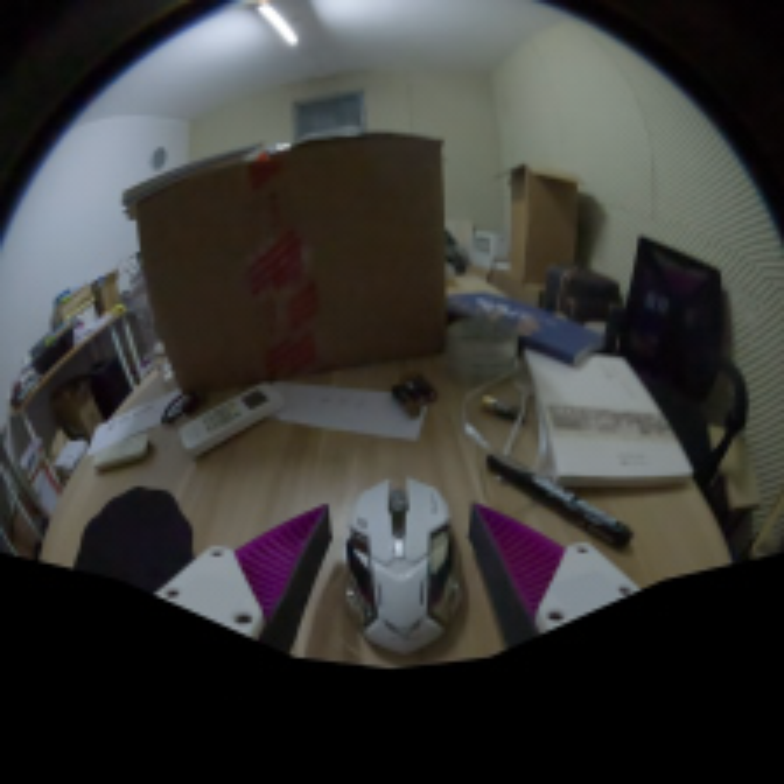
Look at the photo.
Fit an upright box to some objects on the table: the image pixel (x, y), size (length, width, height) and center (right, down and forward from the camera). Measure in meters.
- white computer mouse: [404, 586], [0.114, 0.066, 0.042], [0.007, 0.108, 0.167] m

